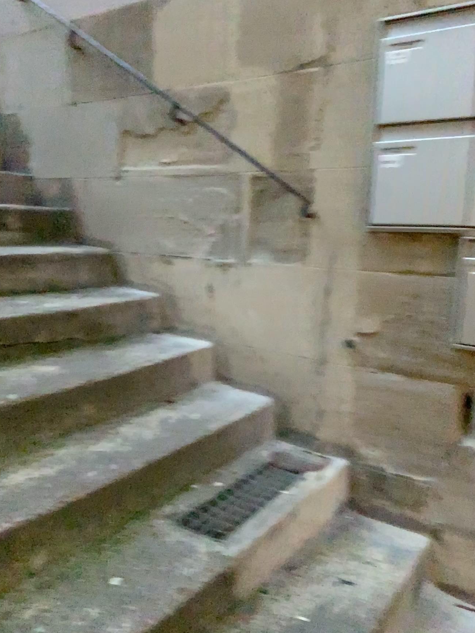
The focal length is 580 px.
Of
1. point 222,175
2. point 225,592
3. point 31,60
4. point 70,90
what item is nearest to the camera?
point 225,592

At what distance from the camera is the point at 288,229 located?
6.74ft

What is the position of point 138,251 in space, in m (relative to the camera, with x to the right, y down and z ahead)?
(-0.43, -0.28, 2.50)

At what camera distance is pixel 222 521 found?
1569 mm

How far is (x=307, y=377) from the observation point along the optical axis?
2061 millimetres

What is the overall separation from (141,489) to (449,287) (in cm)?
108

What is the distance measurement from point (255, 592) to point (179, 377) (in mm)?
816

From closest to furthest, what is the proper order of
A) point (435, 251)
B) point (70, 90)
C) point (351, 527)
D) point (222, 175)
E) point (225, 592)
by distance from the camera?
point (225, 592) → point (435, 251) → point (351, 527) → point (222, 175) → point (70, 90)

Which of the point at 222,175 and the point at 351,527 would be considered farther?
the point at 222,175

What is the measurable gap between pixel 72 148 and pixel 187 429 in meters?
1.58

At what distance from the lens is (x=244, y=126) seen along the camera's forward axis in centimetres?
212

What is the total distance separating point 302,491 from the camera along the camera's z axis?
5.92ft

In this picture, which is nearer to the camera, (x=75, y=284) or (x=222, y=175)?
(x=222, y=175)

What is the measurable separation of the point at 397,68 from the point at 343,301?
731 mm

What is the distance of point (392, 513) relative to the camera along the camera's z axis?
192 cm

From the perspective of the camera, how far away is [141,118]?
2427mm

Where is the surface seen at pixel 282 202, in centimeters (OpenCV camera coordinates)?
(16, -40, 205)

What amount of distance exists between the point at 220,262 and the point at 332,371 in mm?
612

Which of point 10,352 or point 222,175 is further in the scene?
point 222,175

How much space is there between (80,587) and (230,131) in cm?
159

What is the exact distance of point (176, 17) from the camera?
90.2 inches

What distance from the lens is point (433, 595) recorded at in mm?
1788

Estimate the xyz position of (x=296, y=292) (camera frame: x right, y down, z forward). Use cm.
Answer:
(21, -8, 205)
